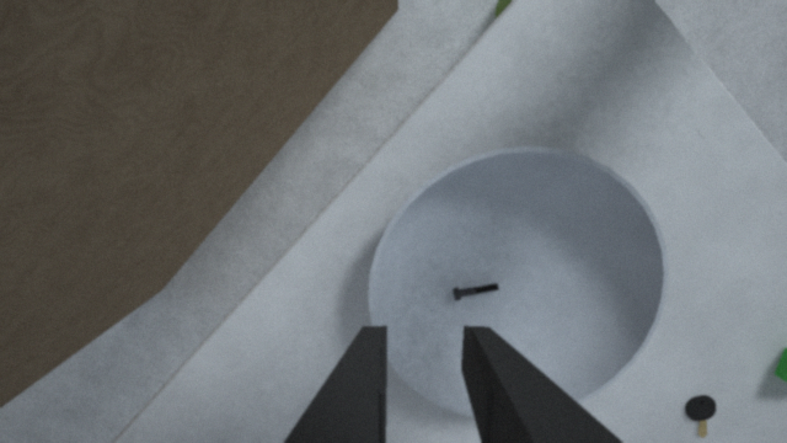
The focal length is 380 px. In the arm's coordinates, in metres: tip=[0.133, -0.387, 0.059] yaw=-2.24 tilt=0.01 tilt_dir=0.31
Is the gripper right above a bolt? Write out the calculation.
Bolt: at (474, 291)
Where the gripper would land: (408, 219)
Error right in the image ≈ 0.050 m
Error up in the image ≈ -0.058 m
Image right, in the arm's axes = (cos(yaw), sin(yaw)) = (cos(-2.24), sin(-2.24)) = (-0.620, -0.784)
Image up, in the arm's axes = (-sin(yaw), cos(yaw)) = (0.784, -0.620)
Move = error right * image right + error up * image up = 0.050 * (-0.620, -0.784) + (-0.058) * (0.784, -0.620) = (-0.076, -0.003) m
New position = tip + move = (0.133, -0.387) + (-0.076, -0.003) = (0.057, -0.390) m
Distance to move = sqrt((-0.076)^2 + (-0.003)^2) = 0.076 m
Lined up (within 0.02 m)? 0.076 >= 0.02, so no
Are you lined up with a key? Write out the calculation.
Key: at (701, 411)
Where the gripper would land: (408, 219)
Error right in the image ≈ 0.247 m
Error up in the image ≈ -0.169 m
Image right, in the arm's axes = (cos(yaw), sin(yaw)) = (cos(-2.24), sin(-2.24)) = (-0.620, -0.784)
Image up, in the arm's axes = (-sin(yaw), cos(yaw)) = (0.784, -0.620)
Move = error right * image right + error up * image up = 0.247 * (-0.620, -0.784) + (-0.169) * (0.784, -0.620) = (-0.286, -0.089) m
New position = tip + move = (0.133, -0.387) + (-0.286, -0.089) = (-0.153, -0.476) m
Distance to move = sqrt((-0.286)^2 + (-0.089)^2) = 0.300 m
Lined up (within 0.02 m)? 0.300 >= 0.02, so no
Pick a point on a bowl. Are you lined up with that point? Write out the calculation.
Bowl: at (542, 263)
Where the gripper would land: (408, 219)
Error right in the image ≈ 0.101 m
Error up in the image ≈ -0.040 m
Image right, in the arm's axes = (cos(yaw), sin(yaw)) = (cos(-2.24), sin(-2.24)) = (-0.620, -0.784)
Image up, in the arm's axes = (-sin(yaw), cos(yaw)) = (0.784, -0.620)
Move = error right * image right + error up * image up = 0.101 * (-0.620, -0.784) + (-0.040) * (0.784, -0.620) = (-0.094, -0.054) m
New position = tip + move = (0.133, -0.387) + (-0.094, -0.054) = (0.039, -0.441) m
Distance to move = sqrt((-0.094)^2 + (-0.054)^2) = 0.108 m
Lined up (within 0.02 m)? 0.108 >= 0.02, so no
